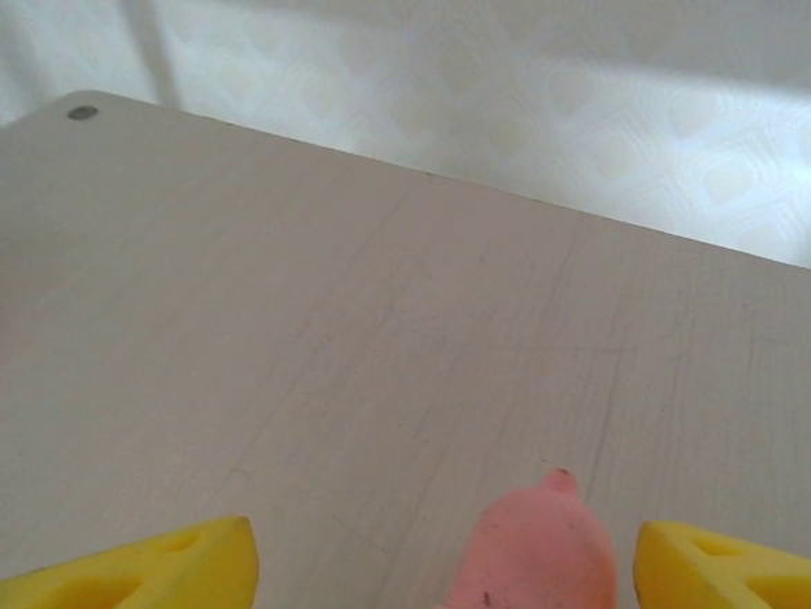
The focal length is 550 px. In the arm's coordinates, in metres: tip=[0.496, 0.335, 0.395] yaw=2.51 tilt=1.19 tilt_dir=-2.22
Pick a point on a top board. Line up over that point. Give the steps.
Top board: pixel (348, 306)
Spot straight below the gripper: (443, 594)
Offset right in the image ≈ -0.029 m
Offset up in the image ≈ 0.080 m
Image right, in the arm's axes = (cos(yaw), sin(yaw)) = (cos(2.51), sin(2.51)) = (-0.807, 0.590)
Image up, in the arm's axes = (-sin(yaw), cos(yaw)) = (-0.590, -0.807)
Move = offset right × image right + offset up × image up = -0.029 × (-0.807, 0.590) + 0.080 × (-0.590, -0.807) = (-0.024, -0.082) m
New position = tip + move = (0.496, 0.335) + (-0.024, -0.082) = (0.472, 0.253) m
Length of the move = √((-0.024)² + (-0.082)²) = 0.085 m
Already lined up (within 0.02 m)? 0.085 ≥ 0.02, so no
